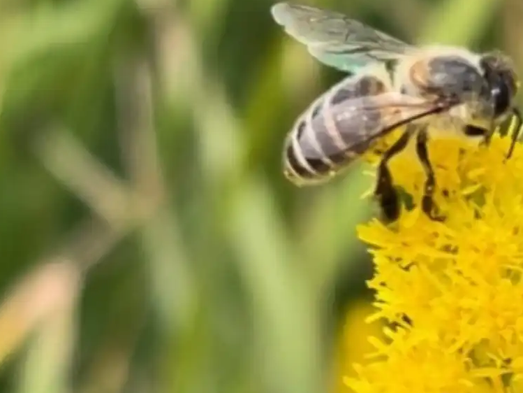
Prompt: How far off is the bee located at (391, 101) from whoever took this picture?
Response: about 9.3 centimetres

